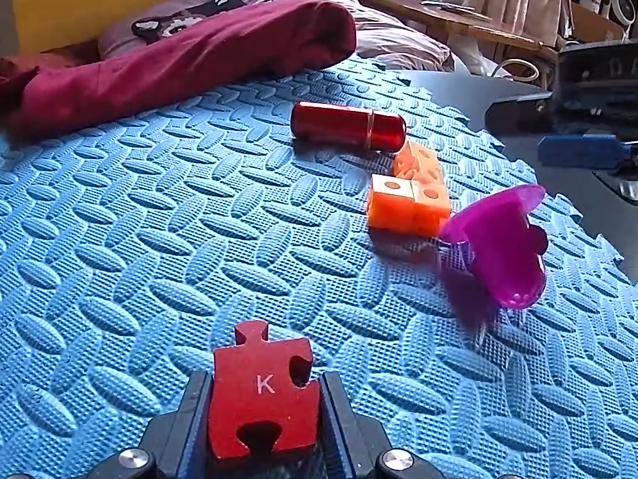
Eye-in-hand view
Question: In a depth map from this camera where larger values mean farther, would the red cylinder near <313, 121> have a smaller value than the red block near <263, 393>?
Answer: No

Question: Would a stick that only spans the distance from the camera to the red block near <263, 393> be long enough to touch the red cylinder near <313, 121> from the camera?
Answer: No

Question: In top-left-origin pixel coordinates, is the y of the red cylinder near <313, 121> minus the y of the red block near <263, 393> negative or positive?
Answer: Negative

